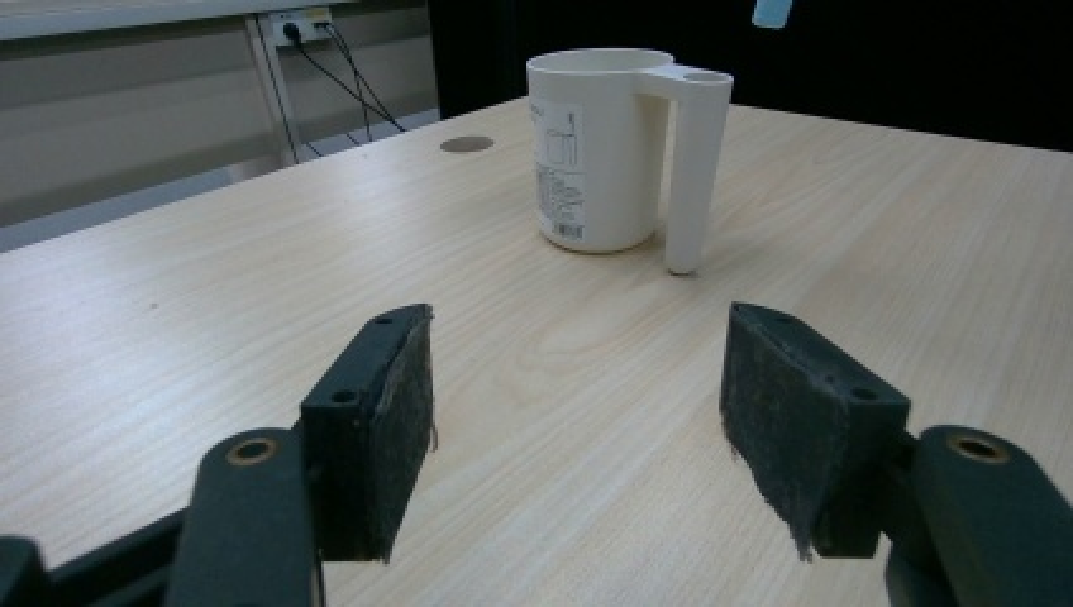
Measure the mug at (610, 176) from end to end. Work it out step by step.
Actual size ≈ 11.4 cm
Edges: (597, 251), (634, 49)
Size in pixels = √((634 − 597)² + (251 − 49)²) = 205 px
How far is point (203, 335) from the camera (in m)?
0.257
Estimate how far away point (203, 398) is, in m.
0.220
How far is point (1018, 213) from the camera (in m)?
0.335
